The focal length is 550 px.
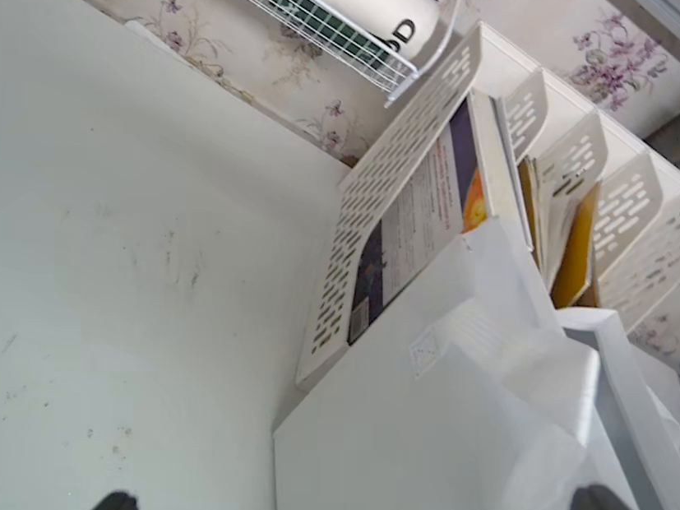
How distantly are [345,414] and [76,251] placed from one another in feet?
0.881

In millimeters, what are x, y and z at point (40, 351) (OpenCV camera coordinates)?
(-228, 67, 441)

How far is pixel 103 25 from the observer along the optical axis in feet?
2.058

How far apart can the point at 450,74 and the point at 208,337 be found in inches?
12.69

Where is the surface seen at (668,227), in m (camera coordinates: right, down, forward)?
(0.376, -0.031, 0.620)

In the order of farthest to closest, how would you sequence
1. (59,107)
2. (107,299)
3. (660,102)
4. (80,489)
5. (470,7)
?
(660,102), (470,7), (59,107), (107,299), (80,489)

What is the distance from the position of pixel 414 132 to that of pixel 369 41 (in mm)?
129

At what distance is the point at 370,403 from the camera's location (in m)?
0.387

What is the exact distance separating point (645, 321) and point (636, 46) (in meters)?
0.509

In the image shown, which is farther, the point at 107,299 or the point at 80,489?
the point at 107,299

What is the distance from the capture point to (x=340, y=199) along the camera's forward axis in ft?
2.212

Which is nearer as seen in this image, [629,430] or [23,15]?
[629,430]

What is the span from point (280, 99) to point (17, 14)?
0.303 metres

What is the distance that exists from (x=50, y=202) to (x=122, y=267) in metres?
0.082

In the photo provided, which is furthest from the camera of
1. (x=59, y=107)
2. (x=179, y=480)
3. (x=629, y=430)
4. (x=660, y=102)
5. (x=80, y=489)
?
(x=660, y=102)

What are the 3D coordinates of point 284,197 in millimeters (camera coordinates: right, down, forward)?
(-65, -66, 652)

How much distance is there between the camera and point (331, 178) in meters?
0.710

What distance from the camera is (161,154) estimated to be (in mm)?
587

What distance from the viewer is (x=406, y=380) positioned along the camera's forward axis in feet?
1.167

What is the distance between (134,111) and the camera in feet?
1.952

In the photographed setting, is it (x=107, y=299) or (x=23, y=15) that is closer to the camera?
(x=107, y=299)

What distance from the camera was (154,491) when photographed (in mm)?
440

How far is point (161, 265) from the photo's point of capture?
0.528 meters
